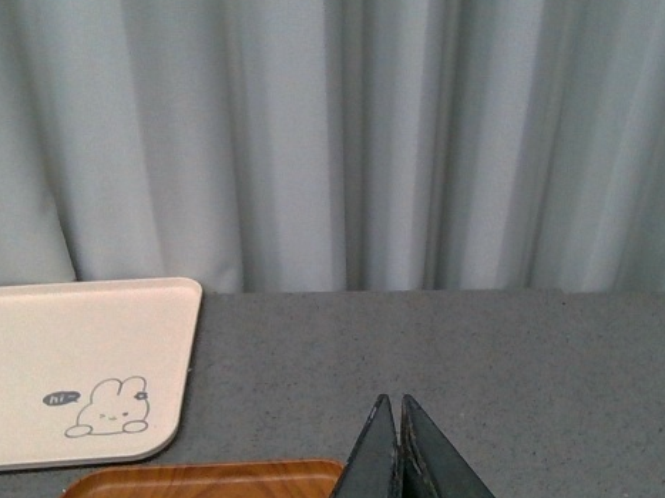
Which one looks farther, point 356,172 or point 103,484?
point 356,172

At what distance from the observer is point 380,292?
668 millimetres

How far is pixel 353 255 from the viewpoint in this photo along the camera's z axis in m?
0.681

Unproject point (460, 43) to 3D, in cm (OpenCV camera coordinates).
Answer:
(13.0, -20.7, 58.4)

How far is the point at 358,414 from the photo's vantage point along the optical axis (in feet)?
1.583

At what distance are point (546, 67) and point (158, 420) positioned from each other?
1.630 ft

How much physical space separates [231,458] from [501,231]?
387 mm

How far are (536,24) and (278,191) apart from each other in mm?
301

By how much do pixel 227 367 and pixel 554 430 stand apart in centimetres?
30.1

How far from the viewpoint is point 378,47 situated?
22.68 inches

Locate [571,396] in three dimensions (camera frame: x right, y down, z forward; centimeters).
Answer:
(21.5, 13.3, 50.1)

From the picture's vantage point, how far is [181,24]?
530mm

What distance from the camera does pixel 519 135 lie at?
592 millimetres

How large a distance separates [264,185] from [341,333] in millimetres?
181

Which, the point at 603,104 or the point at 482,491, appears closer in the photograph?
the point at 482,491

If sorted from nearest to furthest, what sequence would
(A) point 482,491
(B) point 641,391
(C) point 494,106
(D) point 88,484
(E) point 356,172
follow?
(A) point 482,491 < (D) point 88,484 < (B) point 641,391 < (C) point 494,106 < (E) point 356,172

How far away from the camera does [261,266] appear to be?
2.214 feet

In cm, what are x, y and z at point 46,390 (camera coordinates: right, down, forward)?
(-26.4, 13.1, 51.3)

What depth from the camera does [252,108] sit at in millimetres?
585

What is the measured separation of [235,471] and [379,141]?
0.367 meters

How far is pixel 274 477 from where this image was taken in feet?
1.373

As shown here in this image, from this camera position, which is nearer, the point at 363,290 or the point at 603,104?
the point at 603,104

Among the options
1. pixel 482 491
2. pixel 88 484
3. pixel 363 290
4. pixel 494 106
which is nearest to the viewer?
pixel 482 491
